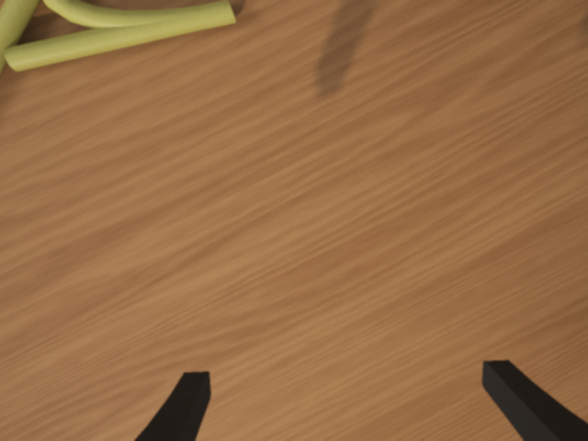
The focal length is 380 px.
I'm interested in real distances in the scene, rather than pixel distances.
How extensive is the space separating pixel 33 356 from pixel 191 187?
0.269 ft

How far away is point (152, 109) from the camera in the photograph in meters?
0.120

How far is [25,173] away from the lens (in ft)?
0.397

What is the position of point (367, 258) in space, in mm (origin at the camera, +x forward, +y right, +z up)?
(142, 27, -14)

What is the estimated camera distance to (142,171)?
0.125m

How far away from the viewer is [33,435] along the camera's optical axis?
14.7 centimetres

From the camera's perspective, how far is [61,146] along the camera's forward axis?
0.394ft

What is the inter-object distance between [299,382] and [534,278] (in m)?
0.104

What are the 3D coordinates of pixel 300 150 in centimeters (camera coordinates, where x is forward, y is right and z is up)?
(12.8, 0.2, 2.3)

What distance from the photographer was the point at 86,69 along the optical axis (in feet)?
0.377

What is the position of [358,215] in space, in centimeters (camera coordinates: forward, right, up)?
(13.7, 2.3, 0.2)

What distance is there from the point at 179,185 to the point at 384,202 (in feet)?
0.231

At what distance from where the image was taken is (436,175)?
0.136m

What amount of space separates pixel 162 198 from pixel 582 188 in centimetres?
15.5

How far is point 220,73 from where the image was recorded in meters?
0.119

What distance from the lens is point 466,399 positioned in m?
0.166
